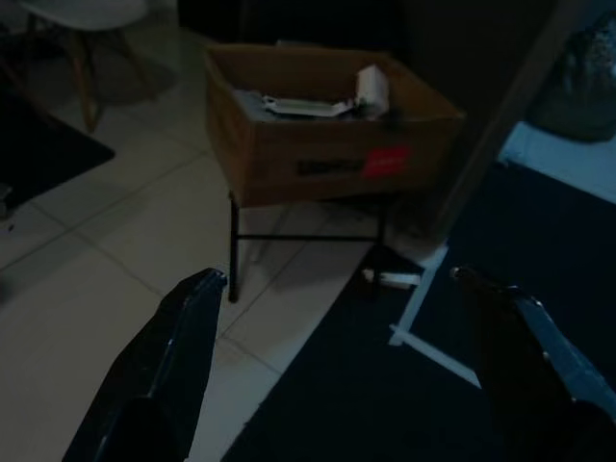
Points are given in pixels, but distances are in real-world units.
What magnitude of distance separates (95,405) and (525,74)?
1.059 meters

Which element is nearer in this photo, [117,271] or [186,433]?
[186,433]

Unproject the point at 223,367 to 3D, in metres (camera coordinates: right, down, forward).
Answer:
(-0.196, 0.306, 0.873)

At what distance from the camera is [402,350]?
0.973m

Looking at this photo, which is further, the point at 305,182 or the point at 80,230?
the point at 80,230

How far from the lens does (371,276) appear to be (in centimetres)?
111.8

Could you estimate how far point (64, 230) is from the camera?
1067 millimetres

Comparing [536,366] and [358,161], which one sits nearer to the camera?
[536,366]

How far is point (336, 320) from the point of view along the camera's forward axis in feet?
3.300

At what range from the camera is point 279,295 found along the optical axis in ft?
3.395

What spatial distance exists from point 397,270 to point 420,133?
0.523 m

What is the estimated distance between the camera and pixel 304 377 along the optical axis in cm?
88.5

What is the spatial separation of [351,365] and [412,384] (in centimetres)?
14.6

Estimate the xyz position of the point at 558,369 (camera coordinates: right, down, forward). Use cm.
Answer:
(4.2, 2.4, 6.7)

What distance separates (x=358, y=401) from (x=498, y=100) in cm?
78.1

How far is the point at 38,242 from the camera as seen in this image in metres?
1.022

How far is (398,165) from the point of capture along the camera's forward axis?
776 mm

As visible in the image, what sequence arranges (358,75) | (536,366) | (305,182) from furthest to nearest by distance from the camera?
(358,75) → (305,182) → (536,366)

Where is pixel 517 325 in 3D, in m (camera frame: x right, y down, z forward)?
(0.040, 0.019, 0.077)

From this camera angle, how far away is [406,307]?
1.076 meters

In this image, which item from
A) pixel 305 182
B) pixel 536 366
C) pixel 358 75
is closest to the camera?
pixel 536 366

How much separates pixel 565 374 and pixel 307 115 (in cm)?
75.2

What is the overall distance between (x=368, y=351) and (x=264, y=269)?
35.2cm
